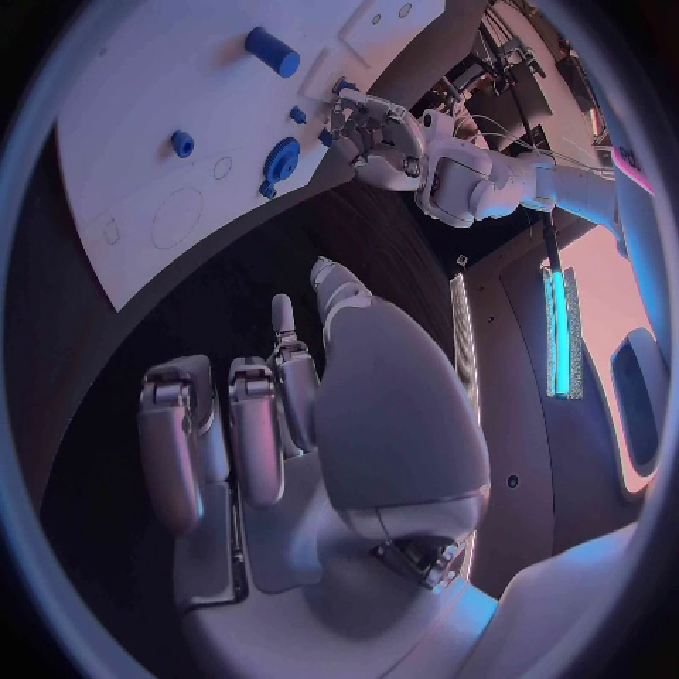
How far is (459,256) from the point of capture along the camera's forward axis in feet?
6.99

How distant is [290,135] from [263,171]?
0.06 m

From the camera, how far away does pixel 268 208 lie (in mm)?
366

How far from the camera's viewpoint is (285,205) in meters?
0.42

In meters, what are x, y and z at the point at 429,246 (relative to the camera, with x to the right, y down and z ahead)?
(1.229, -0.958, 2.186)

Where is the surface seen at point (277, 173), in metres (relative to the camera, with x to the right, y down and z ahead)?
(-0.079, -0.187, 0.223)

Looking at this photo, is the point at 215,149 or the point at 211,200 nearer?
the point at 215,149

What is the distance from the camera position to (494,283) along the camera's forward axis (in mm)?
1768

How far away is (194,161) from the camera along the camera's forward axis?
0.373 ft

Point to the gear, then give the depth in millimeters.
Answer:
(282,159), 209 millimeters

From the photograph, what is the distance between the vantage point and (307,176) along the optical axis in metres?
0.34

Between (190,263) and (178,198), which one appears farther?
(190,263)

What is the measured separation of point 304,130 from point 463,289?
255.8cm

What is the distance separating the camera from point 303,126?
20.1 cm

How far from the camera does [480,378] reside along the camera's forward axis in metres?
1.44

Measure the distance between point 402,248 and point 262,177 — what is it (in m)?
1.64

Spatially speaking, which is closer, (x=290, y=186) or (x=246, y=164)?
(x=246, y=164)

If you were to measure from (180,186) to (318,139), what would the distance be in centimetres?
24.0
